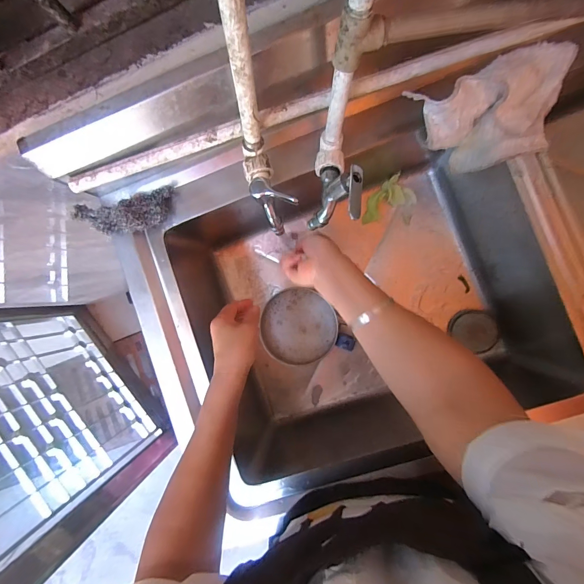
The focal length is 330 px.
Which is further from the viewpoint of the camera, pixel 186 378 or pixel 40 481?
pixel 40 481

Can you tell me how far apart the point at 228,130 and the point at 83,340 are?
44.88 inches

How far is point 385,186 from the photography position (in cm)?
67.4

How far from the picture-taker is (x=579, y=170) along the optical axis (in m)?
0.626

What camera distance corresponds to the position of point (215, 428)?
1.290ft

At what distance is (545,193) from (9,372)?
1.264 metres

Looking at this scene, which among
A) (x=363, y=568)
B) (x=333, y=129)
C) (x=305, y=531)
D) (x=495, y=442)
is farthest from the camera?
(x=333, y=129)

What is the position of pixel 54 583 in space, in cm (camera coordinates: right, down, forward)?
(-98.1, 120.1, 136.9)

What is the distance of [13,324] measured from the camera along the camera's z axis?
1.014m

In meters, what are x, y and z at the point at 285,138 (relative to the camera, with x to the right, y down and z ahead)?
(-0.009, -0.223, 0.471)

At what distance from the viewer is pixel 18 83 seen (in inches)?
15.30

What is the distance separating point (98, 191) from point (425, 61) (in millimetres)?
492

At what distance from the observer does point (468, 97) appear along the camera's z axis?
1.275 feet

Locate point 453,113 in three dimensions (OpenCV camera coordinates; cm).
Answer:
(19.5, -21.6, 39.8)

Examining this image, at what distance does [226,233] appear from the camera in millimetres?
702

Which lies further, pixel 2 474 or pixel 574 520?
pixel 2 474

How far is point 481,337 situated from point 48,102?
0.799m

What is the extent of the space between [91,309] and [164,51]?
3.945 ft

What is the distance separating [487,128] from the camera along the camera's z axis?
0.453m

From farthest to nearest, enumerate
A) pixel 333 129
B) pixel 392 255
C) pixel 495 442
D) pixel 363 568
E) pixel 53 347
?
pixel 53 347 → pixel 392 255 → pixel 333 129 → pixel 495 442 → pixel 363 568

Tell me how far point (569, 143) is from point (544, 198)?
28.8cm

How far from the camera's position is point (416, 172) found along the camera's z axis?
0.668 m

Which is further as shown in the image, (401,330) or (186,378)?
(186,378)
